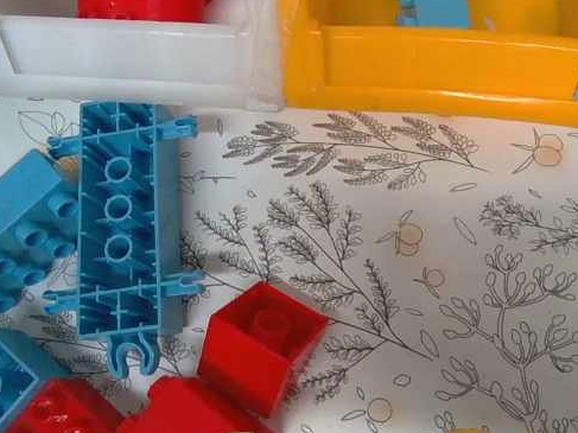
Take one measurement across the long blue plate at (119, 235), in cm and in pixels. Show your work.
Physical span ≈ 10.9 cm
Edge pixels: (122, 377), (128, 103)
Span in the image = sqrt((128 - 122)^2 + (377 - 103)^2) = 274 px
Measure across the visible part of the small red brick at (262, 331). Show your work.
Physical span ≈ 4.2 cm
Edge pixels: (227, 394), (285, 293)
Span in the image = sqrt((285 - 227)^2 + (394 - 293)^2) = 116 px
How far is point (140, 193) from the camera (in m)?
0.181
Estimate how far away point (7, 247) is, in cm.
17.1
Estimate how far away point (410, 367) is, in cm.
17.5
